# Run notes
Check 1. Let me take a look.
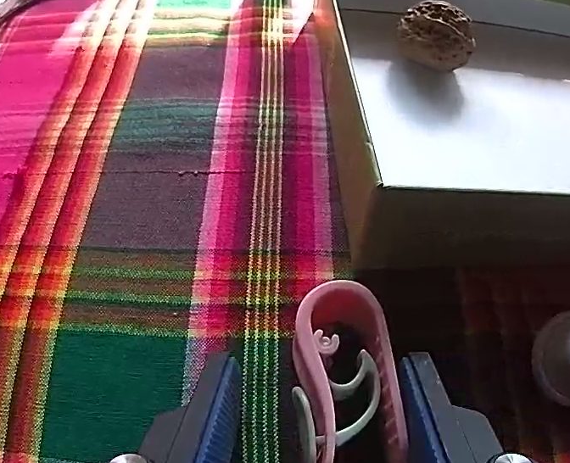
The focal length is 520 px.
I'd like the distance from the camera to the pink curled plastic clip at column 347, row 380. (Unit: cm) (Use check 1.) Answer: 12.7
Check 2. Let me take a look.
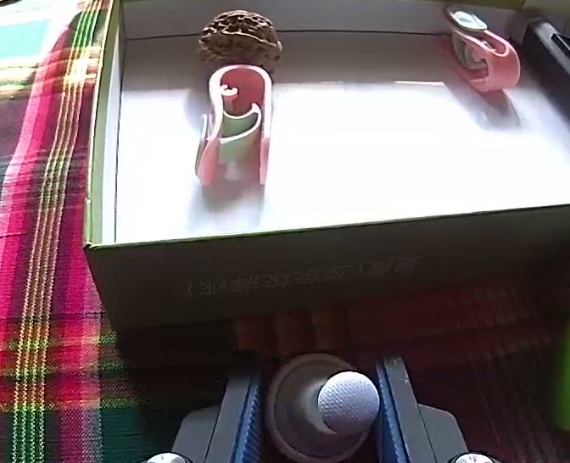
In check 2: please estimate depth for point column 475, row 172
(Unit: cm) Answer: 18.6
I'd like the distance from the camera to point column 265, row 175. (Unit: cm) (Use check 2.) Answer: 16.2
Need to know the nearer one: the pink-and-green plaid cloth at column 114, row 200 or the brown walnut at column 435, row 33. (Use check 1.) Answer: pink-and-green plaid cloth
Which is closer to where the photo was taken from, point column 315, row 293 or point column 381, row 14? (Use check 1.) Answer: point column 315, row 293
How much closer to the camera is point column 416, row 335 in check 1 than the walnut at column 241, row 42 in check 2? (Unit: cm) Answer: 4.6
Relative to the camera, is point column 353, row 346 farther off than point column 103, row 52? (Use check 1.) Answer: nope
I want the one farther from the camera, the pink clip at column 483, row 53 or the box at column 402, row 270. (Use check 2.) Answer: pink clip
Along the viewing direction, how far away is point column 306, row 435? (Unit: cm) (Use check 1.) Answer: 11.6
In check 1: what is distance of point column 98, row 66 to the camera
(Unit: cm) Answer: 20.4
